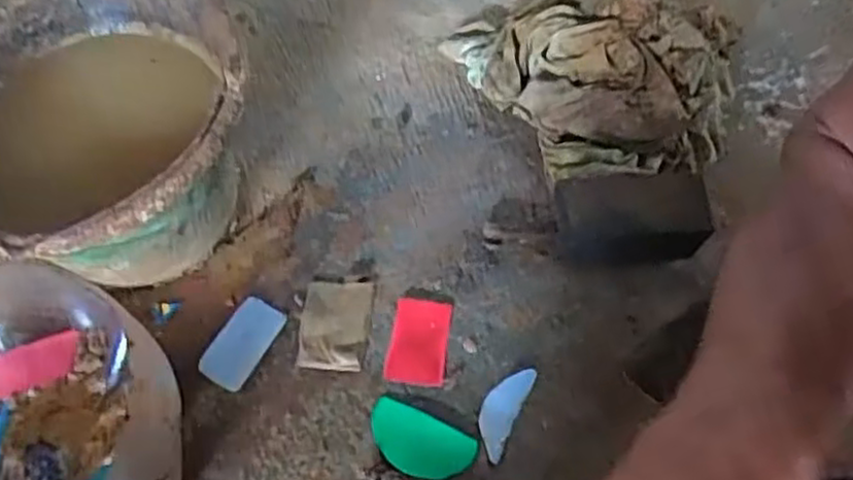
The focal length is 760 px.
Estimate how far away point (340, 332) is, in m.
0.628
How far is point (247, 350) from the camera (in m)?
0.623
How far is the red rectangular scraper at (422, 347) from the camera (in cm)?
62.2
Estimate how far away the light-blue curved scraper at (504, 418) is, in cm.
59.0
